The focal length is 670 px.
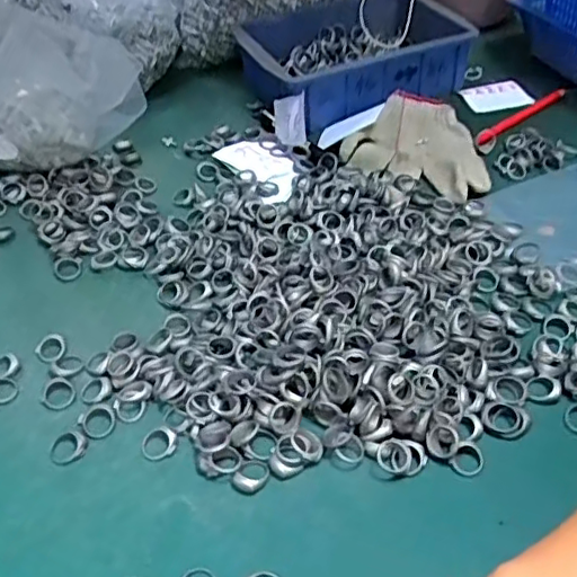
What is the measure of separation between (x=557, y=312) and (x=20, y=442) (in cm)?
40.5

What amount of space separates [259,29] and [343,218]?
0.385 meters

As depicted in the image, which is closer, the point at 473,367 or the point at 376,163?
the point at 473,367

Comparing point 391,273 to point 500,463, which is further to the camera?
point 391,273

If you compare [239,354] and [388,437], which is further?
[239,354]

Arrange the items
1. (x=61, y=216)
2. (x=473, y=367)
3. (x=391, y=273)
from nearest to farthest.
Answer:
(x=473, y=367)
(x=391, y=273)
(x=61, y=216)

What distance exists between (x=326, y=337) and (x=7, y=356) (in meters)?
0.249

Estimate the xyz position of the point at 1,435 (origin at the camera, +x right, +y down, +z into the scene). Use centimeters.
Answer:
(-20.0, 10.2, 47.2)

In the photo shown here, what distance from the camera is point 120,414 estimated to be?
477 millimetres

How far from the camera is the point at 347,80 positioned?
0.734 metres

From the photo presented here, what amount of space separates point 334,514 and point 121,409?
0.168m

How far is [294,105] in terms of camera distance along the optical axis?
2.380 feet

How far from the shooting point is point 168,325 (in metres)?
0.537

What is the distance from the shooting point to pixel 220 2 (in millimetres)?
890

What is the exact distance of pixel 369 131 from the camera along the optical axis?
70.8cm

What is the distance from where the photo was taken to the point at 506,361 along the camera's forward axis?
48.2cm

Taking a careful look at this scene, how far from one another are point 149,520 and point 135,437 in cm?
6.1

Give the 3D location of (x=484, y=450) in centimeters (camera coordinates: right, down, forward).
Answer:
(12.6, 10.4, 43.2)

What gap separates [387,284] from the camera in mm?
532

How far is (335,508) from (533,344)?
193mm

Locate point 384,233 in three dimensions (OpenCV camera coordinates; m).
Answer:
(0.085, -0.048, 0.594)

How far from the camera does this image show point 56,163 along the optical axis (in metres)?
0.704

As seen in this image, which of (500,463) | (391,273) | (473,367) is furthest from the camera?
(391,273)
